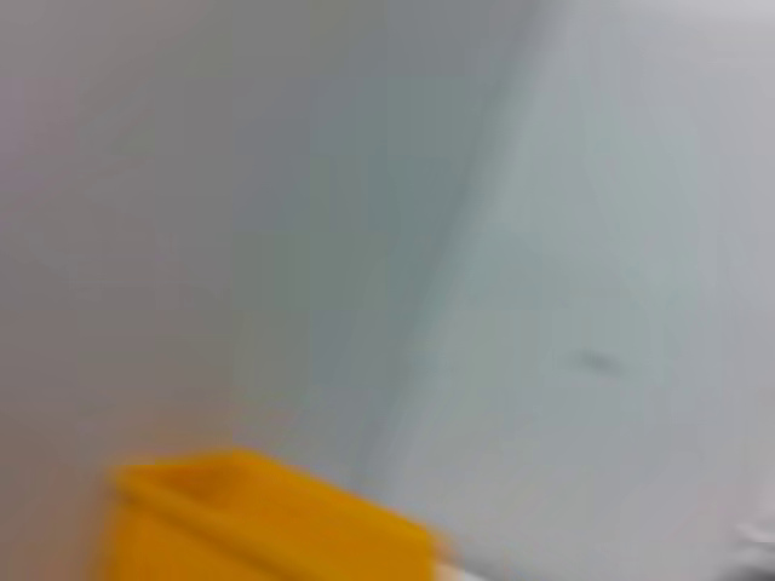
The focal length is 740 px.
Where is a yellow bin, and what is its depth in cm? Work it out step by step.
Position in the image: (165, 533)
Edges: (115, 515), (396, 515)
Span in the image = 396 − 115 = 281 px
Physical span ≈ 19.3 cm
Distance = focal length × physical span ÷ span in the image = 740 × 19.3 ÷ 281 = 50.8 cm
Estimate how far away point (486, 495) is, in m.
0.852
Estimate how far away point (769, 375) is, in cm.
75.6
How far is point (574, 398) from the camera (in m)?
0.826
